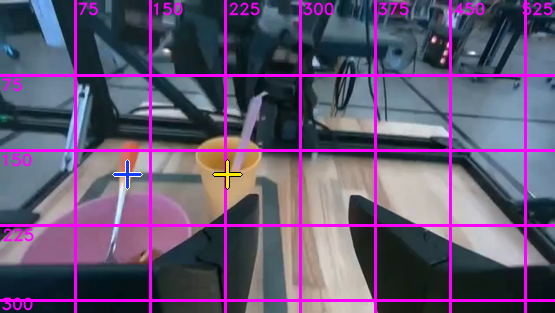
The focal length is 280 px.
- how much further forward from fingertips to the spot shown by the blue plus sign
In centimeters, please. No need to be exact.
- 20 cm
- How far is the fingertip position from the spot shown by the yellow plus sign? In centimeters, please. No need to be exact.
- 22 cm
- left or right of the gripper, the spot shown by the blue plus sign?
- left
